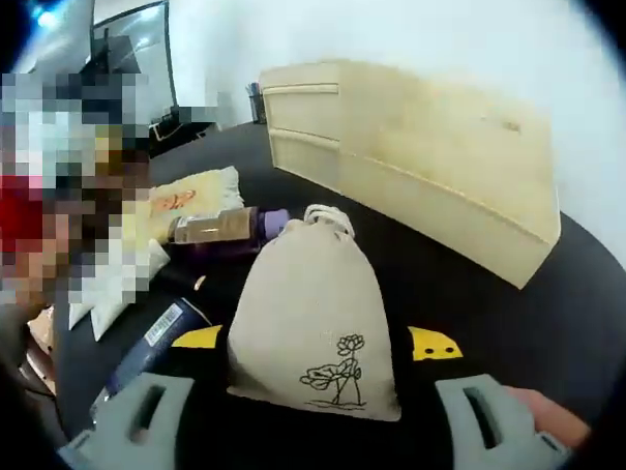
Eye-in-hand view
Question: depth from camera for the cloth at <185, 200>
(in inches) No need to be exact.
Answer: 9 in or so.

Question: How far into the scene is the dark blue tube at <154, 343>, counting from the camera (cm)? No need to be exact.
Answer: About 9 cm from the camera.

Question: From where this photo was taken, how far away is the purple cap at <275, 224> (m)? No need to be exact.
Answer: About 0.17 m.

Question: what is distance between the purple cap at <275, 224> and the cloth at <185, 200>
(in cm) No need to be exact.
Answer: 13 cm or so.

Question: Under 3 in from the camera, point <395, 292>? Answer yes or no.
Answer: No

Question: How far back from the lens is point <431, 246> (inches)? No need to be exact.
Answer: About 7 in.

